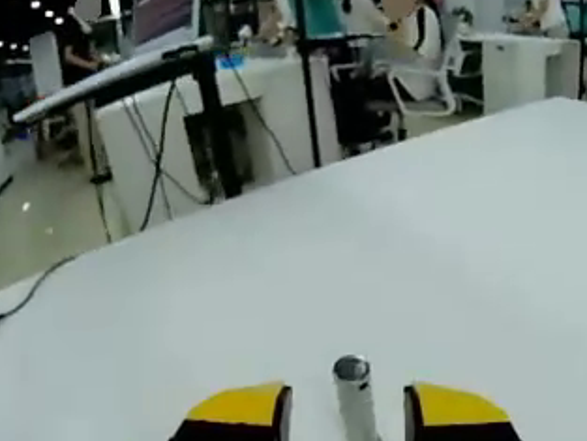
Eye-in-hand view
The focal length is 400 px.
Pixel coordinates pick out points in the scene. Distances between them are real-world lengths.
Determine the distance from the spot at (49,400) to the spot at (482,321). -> 28.4 cm
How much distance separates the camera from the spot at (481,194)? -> Somewhere near 36.5 cm.
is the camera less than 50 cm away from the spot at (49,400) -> yes
